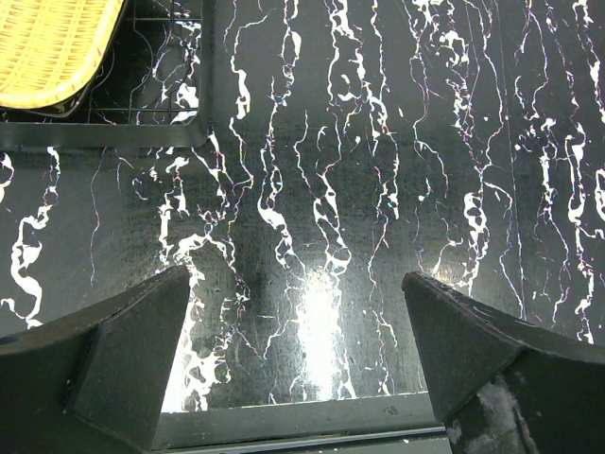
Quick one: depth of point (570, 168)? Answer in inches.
That's 16.7 inches.

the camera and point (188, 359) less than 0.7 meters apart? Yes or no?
Yes.

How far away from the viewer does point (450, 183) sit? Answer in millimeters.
395 millimeters, roughly.

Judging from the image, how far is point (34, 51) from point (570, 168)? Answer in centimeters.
approx 55.0 centimeters

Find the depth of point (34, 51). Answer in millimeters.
I'd estimate 299 millimeters.

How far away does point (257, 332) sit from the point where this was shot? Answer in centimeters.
I'd say 34.4 centimeters.

